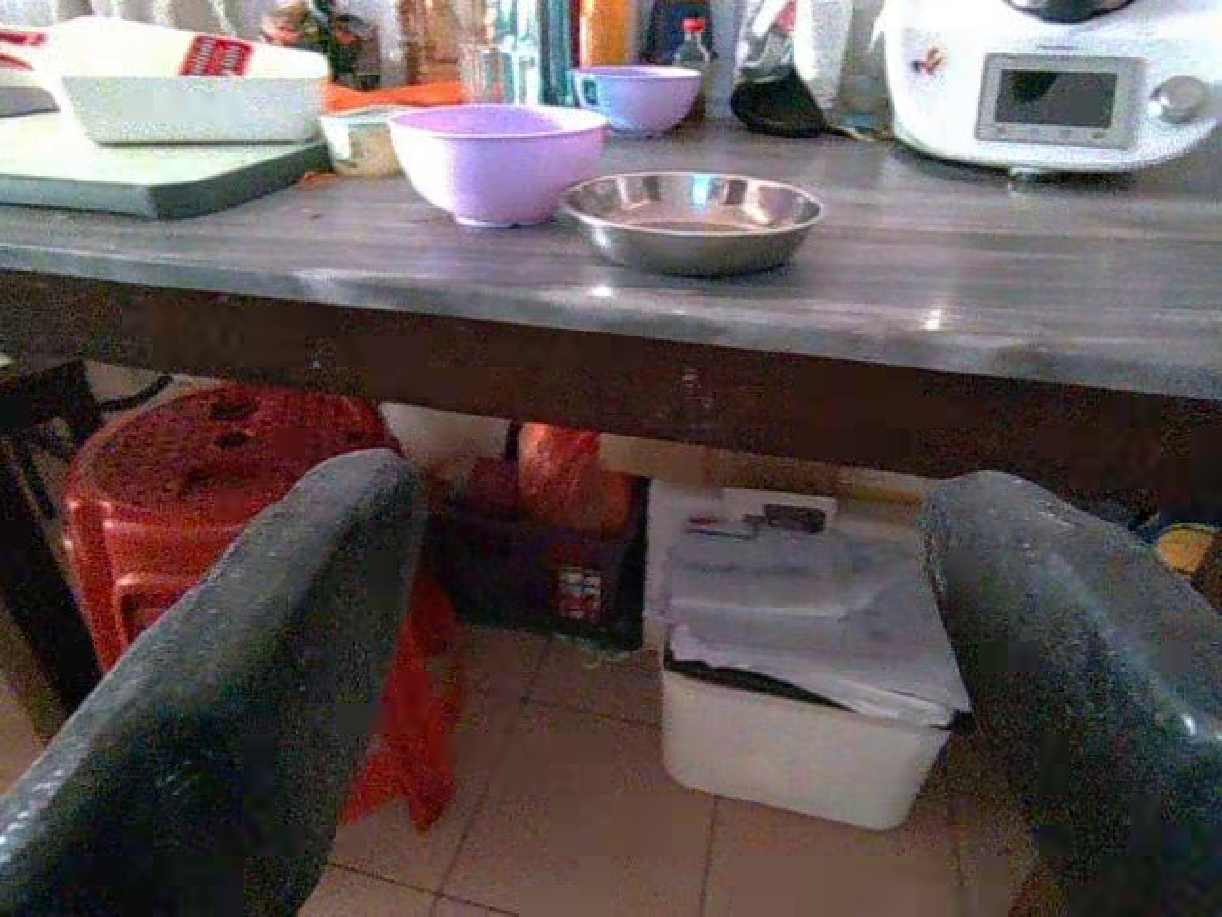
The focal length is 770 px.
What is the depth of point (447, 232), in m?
0.504
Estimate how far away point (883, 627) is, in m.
0.846
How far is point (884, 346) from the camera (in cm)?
36.4
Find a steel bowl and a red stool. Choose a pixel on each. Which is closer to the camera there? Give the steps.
Steel bowl: at (728, 218), depth ≈ 49.0 cm
Red stool: at (167, 486), depth ≈ 72.8 cm
Comparison: 49.0 < 72.8
Closer: steel bowl
